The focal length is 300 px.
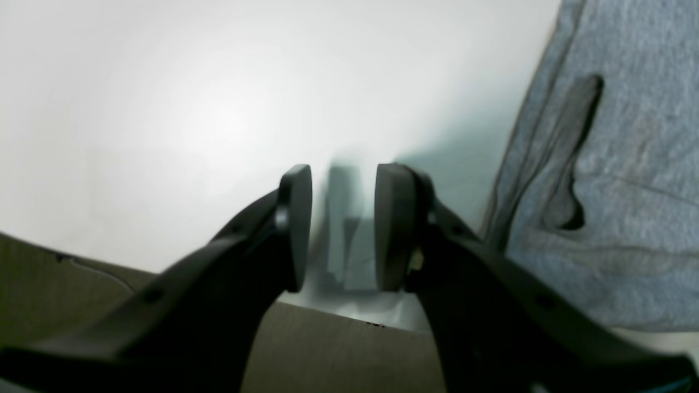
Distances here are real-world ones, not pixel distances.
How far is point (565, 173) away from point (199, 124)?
17.7 centimetres

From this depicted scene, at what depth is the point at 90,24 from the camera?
0.429 feet

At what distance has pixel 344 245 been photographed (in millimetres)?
157

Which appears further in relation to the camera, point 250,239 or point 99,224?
point 99,224

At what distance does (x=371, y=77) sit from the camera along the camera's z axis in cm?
13.5

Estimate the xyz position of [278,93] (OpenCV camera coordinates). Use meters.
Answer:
(-0.036, -0.050, 0.138)

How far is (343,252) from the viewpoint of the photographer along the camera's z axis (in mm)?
158

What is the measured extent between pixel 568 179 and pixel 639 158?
32 mm

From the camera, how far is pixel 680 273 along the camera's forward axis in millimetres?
151

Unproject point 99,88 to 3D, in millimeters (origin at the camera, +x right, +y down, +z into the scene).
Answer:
(-122, -53, 139)

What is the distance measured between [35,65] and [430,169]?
0.19 m

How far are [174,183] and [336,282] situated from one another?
0.10m

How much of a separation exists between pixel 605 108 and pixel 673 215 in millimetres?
66

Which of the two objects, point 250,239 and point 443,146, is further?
point 443,146

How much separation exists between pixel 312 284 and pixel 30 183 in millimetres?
158

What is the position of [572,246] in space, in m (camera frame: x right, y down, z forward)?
(0.110, 0.024, 0.150)

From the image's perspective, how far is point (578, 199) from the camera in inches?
5.63

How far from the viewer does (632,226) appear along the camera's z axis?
14.4 centimetres

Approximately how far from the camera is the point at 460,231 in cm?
8.4

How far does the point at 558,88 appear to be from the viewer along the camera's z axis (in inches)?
5.14
